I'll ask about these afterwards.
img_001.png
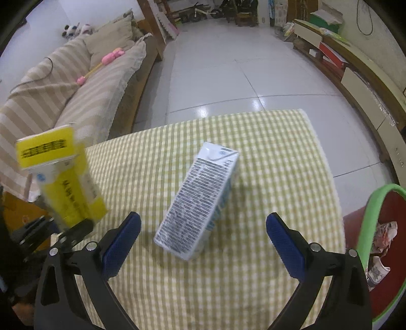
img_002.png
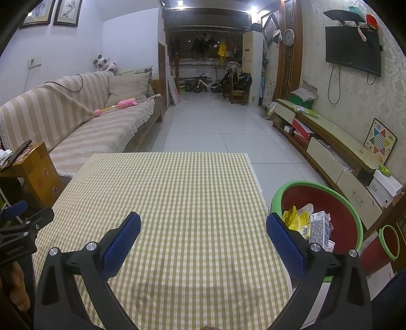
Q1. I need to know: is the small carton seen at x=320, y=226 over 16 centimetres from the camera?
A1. Yes

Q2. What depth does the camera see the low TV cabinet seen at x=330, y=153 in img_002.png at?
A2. 95.8 centimetres

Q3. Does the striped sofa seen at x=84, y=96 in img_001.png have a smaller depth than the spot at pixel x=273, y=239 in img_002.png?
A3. No

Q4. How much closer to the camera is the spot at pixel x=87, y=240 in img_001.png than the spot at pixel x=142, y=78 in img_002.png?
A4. 124.6 centimetres

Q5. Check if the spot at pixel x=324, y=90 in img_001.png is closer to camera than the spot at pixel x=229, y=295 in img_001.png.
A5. No

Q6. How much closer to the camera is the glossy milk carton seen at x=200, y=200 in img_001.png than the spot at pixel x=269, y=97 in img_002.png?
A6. 248.4 centimetres

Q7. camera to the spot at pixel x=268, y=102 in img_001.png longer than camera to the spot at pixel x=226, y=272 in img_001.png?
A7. Yes

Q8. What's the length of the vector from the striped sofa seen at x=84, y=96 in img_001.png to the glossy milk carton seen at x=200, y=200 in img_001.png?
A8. 95.2 centimetres

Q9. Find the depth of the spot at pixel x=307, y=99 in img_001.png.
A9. 79.5 centimetres

